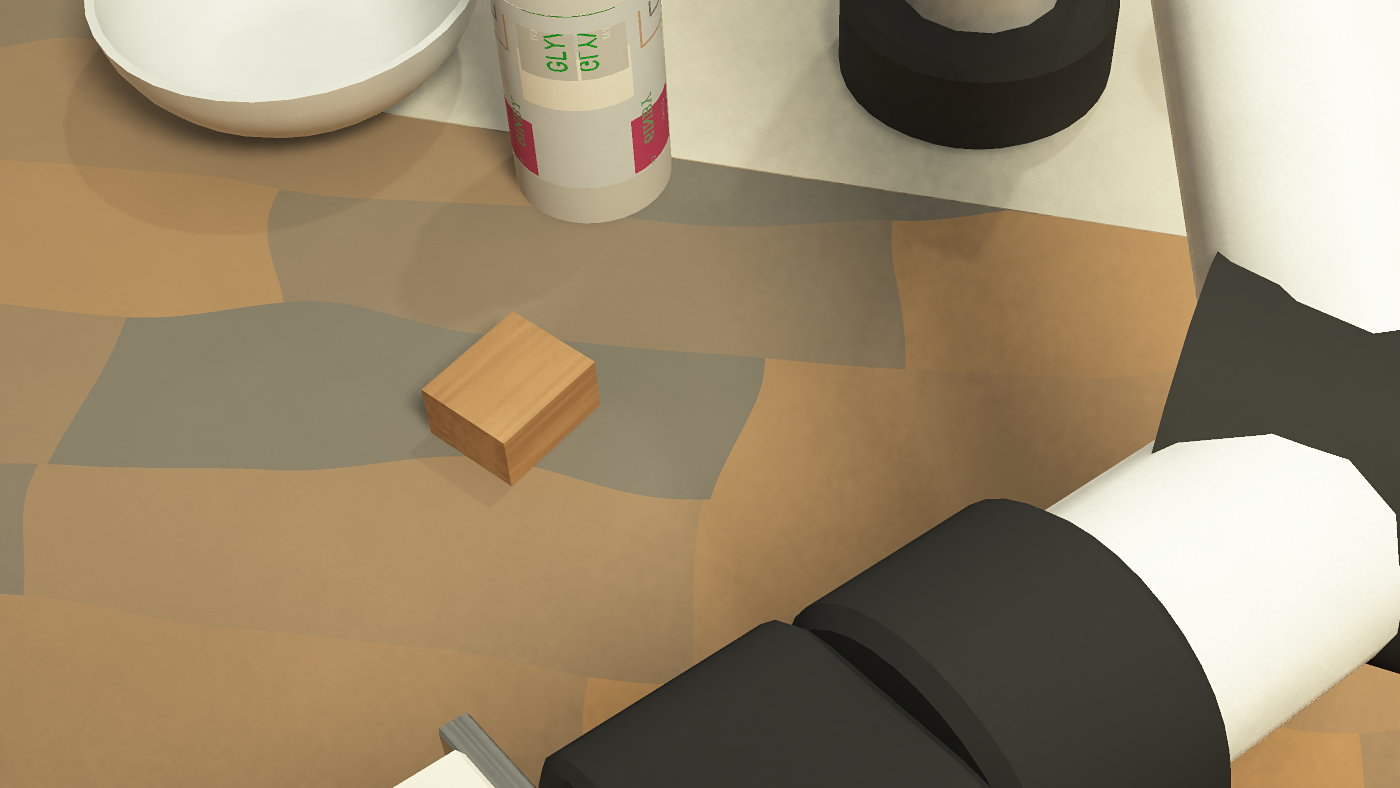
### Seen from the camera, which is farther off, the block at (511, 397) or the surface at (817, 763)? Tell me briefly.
The block at (511, 397), by depth.

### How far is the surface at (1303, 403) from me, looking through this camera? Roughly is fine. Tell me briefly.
Maybe 340 mm.

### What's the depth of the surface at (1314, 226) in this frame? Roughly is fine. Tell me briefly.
Close to 351 mm.

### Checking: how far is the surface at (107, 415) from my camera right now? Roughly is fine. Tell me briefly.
Around 586 mm.

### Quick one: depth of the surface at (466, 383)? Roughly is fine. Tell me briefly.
563 mm, roughly.

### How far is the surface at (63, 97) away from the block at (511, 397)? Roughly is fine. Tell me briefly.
Somewhere around 221 mm.

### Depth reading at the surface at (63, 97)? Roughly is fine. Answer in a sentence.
I'd estimate 676 mm.

